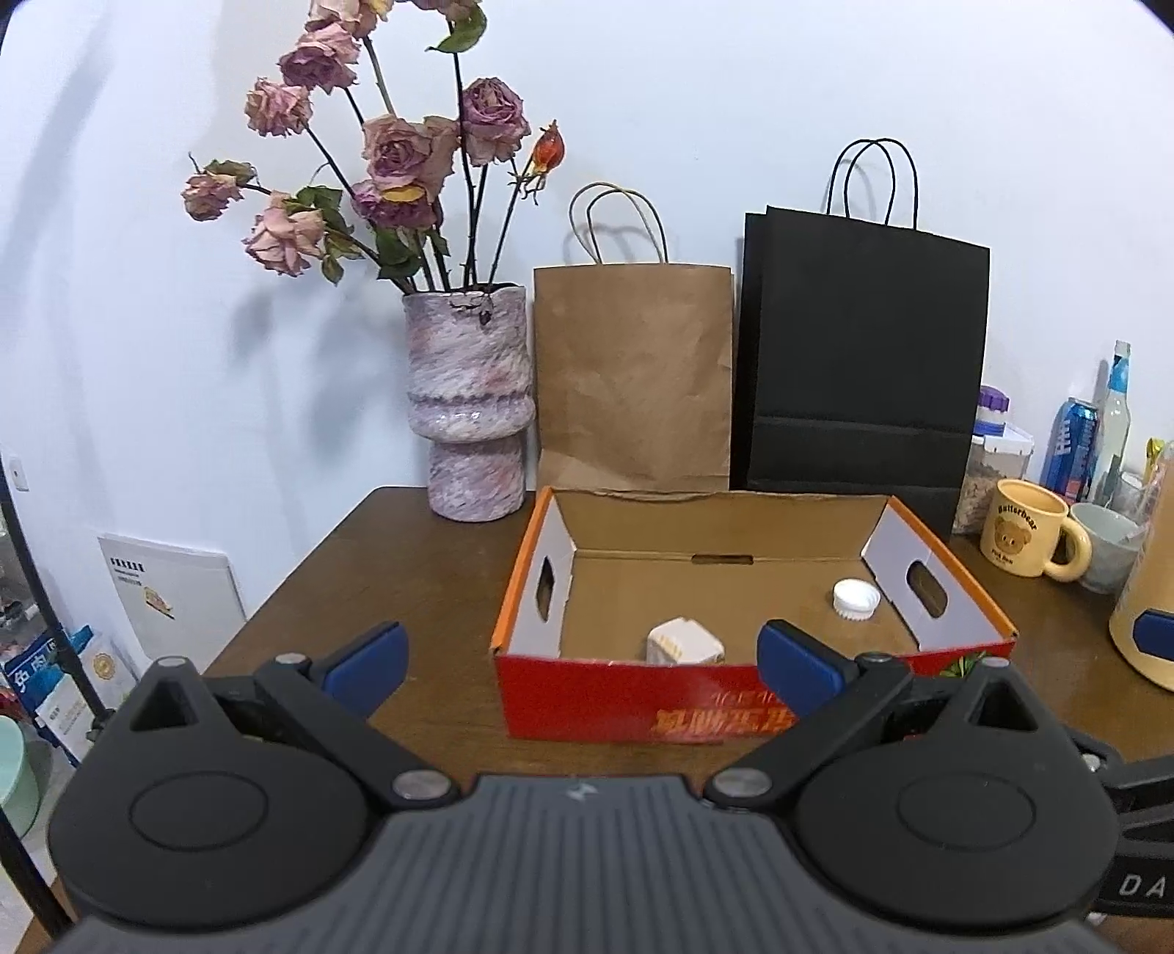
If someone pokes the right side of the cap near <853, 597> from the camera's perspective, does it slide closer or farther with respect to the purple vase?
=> closer
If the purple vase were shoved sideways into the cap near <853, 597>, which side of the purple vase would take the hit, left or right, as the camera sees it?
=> right
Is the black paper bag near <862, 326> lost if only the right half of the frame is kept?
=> no
